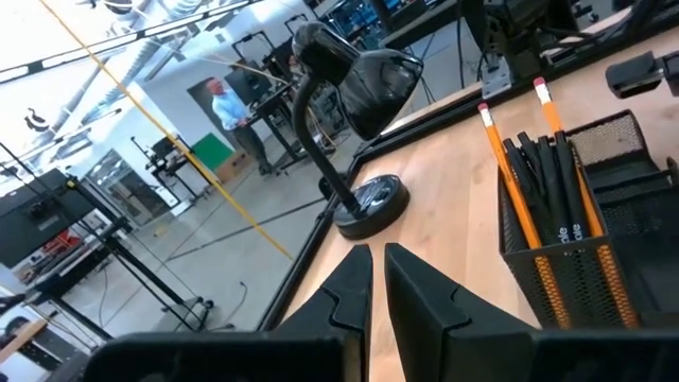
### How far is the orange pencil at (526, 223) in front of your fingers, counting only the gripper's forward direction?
0.111m.

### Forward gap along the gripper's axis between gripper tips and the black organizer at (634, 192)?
0.147m.

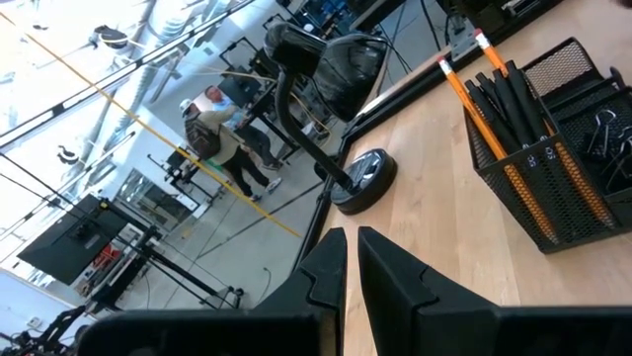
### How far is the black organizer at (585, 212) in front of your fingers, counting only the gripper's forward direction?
0.098m.

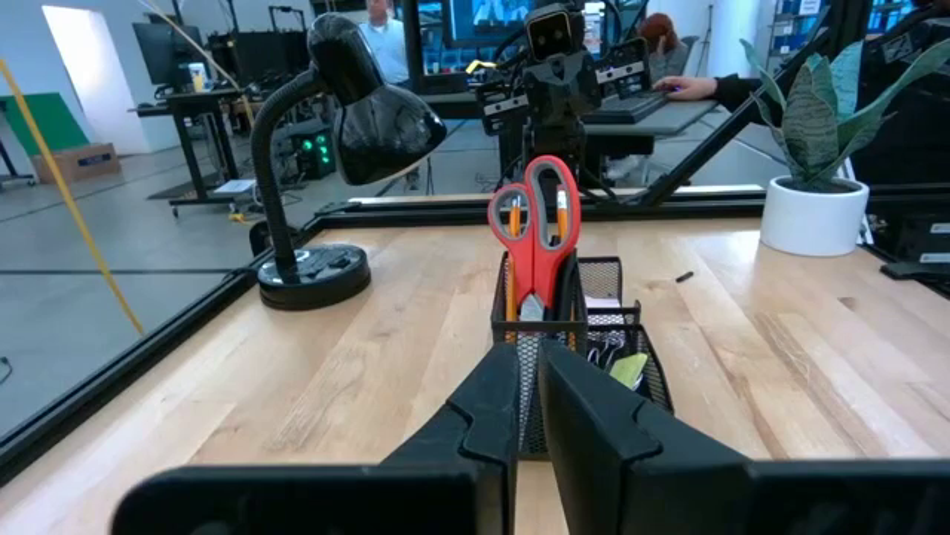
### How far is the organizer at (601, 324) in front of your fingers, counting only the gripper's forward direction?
0.232m.

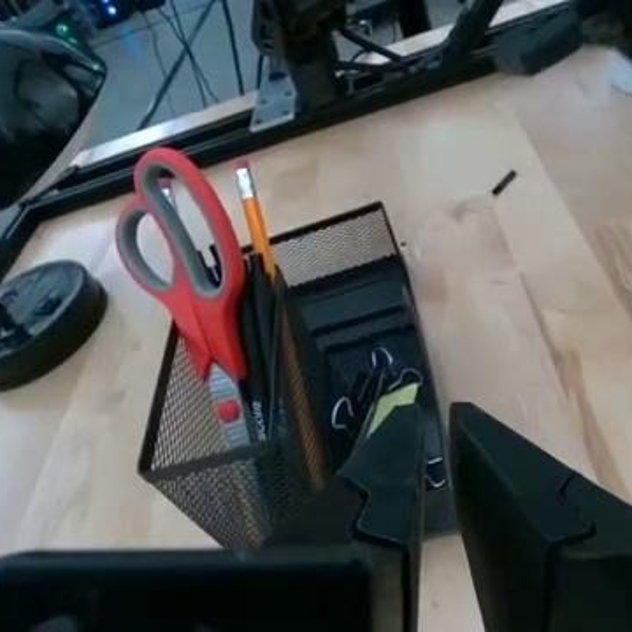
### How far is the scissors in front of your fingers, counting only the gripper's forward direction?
0.126m.

